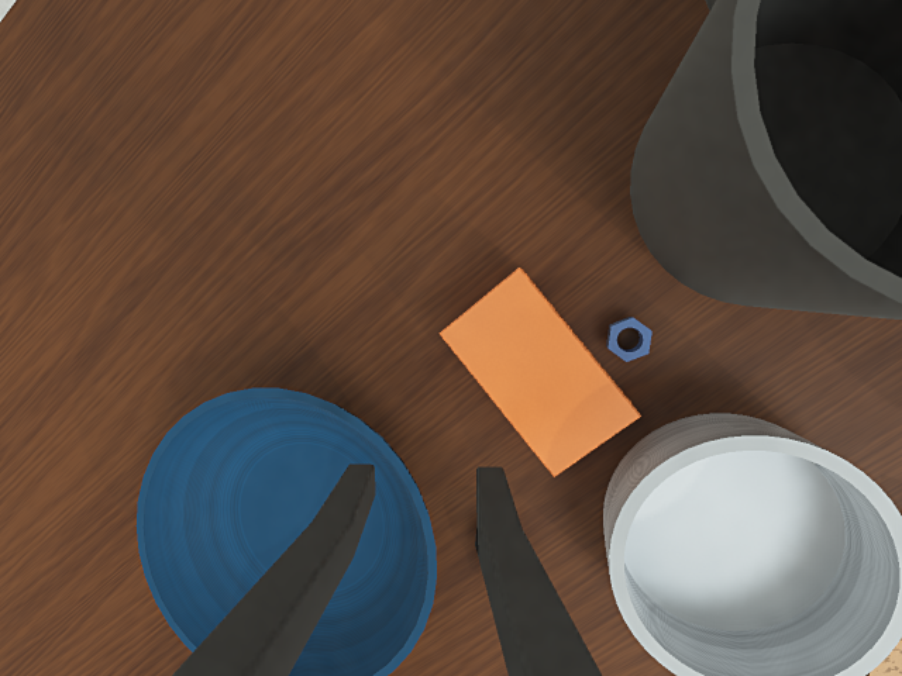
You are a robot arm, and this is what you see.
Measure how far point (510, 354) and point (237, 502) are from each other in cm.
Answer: 13 cm
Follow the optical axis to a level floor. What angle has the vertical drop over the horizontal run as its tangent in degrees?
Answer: 77°
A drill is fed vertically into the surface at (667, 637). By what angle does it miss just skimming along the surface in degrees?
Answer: 2°
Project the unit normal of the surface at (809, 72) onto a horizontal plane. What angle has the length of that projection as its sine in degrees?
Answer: 0°
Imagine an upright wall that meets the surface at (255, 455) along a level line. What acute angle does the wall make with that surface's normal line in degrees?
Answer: 21°
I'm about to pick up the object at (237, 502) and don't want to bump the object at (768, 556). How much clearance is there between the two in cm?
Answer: 5 cm
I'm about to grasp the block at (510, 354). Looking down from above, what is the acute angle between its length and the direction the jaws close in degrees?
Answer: 50°
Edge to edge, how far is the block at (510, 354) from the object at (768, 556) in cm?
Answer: 1 cm
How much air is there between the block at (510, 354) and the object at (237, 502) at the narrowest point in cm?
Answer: 4 cm
